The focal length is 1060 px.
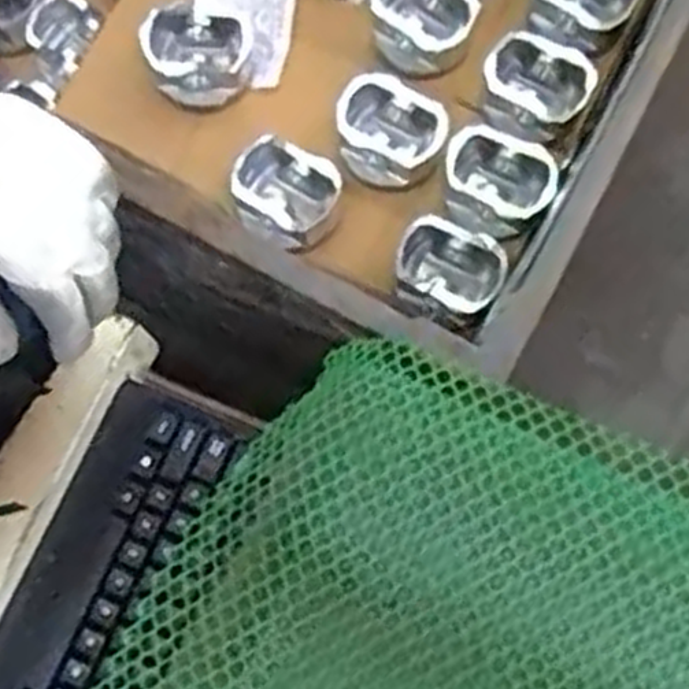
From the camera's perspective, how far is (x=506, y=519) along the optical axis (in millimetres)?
577

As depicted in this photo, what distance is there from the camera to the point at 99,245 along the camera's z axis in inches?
20.10

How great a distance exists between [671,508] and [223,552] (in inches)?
9.77

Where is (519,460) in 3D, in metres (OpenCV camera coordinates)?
(0.098, 0.065, 0.584)

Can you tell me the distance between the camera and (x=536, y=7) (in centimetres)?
100.7

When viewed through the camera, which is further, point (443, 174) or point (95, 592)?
point (443, 174)

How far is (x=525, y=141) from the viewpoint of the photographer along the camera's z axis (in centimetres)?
96.3

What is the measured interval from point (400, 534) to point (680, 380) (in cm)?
92.4

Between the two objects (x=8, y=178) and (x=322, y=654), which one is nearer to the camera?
(x=8, y=178)

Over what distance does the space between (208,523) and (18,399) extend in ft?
0.417

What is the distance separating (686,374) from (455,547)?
918 millimetres

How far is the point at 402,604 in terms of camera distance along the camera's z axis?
56.8 centimetres

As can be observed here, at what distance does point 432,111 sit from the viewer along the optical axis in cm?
96.7

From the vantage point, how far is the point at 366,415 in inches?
23.59

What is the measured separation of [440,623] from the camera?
56.5 cm

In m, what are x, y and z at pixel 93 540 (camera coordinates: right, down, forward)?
(-0.158, 0.124, 0.668)

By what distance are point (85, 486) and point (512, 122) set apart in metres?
0.537

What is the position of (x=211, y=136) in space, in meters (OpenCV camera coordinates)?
(-0.129, -0.201, 1.037)

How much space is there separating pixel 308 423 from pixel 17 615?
0.757 ft

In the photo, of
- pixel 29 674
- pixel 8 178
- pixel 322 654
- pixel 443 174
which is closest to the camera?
pixel 8 178

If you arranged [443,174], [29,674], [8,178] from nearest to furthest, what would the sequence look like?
[8,178]
[29,674]
[443,174]

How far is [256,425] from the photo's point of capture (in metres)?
0.680

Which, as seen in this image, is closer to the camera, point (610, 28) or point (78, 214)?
point (78, 214)
